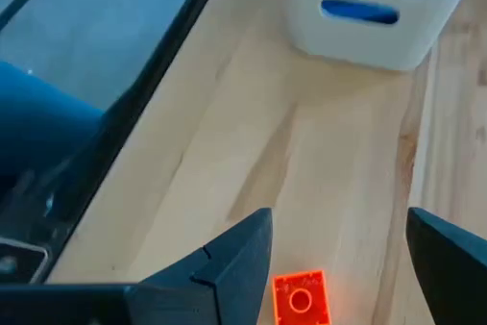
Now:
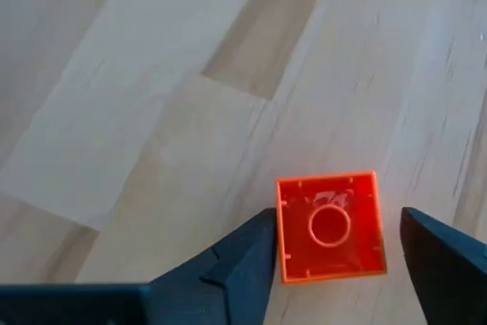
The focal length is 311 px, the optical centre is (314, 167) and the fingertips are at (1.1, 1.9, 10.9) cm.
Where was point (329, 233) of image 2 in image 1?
[300, 305]
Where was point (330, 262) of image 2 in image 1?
[301, 321]
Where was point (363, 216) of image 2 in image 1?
[318, 295]
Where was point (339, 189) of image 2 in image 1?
[305, 281]
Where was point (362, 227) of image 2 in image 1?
[317, 301]
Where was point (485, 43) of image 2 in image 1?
[389, 178]
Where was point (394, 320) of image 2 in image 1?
out of view
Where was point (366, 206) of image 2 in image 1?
[319, 289]
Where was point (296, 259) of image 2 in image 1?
[283, 320]
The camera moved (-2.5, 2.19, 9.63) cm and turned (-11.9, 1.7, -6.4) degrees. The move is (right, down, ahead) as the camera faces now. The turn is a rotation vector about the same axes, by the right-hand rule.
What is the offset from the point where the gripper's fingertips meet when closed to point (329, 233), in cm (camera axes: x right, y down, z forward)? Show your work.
Match in image 1: (300, 305)
Lens distortion: small
With the camera's turn undone = (300, 305) rotated by (11.9, -1.7, 6.4) degrees = (281, 231)
Parallax in x = 281 − 329 = -48 px
Pixels from centre = 281 − 314 = -33 px
Depth = (focal length × move right − pixels from centre × move ahead) ÷ parallax = (311 × (-2.5) − (-33) × 9.63) ÷ (-48) = (-777.5 − (-317.79)) ÷ (-48) = -459.71 ÷ (-48) = 9.6 cm
Right of the camera = (x − centre x) × depth ÷ focal length = (329 − 314) × 9.6 ÷ 311 = 0.5 cm
Down from the camera = (y − centre y) × depth ÷ focal length = (233 − 167) × 9.6 ÷ 311 = 2.0 cm
Offset = (right, down, depth) − fingertips = (0.5, 2.0, 9.6) − (1.1, 1.9, 10.9) = (-0.6, 0.1, -1.3) cm
Between the fingers? yes
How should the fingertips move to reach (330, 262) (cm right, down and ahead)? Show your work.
Match in image 1: (301, 321)
Lens distortion: small
With the camera's turn undone = (301, 321) rotated by (11.9, -1.7, 6.4) degrees = (281, 245)
Parallax in x = 281 − 330 = -49 px
Pixels from centre = 281 − 314 = -33 px
Depth = (focal length × move right − pixels from centre × move ahead) ÷ parallax = (311 × (-2.5) − (-33) × 9.63) ÷ (-49) = (-777.5 − (-317.79)) ÷ (-49) = -459.71 ÷ (-49) = 9.4 cm
Right of the camera = (x − centre x) × depth ÷ focal length = (330 − 314) × 9.4 ÷ 311 = 0.5 cm
Down from the camera = (y − centre y) × depth ÷ focal length = (262 − 167) × 9.4 ÷ 311 = 2.9 cm
Offset = (right, down, depth) − fingertips = (0.5, 2.9, 9.4) − (1.1, 1.9, 10.9) = (-0.6, 1.0, -1.5) cm
Between the fingers? yes
